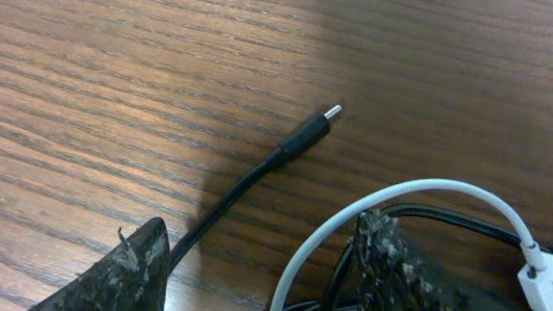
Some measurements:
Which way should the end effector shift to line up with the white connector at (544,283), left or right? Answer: right
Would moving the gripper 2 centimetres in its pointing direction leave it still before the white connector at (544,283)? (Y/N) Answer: N
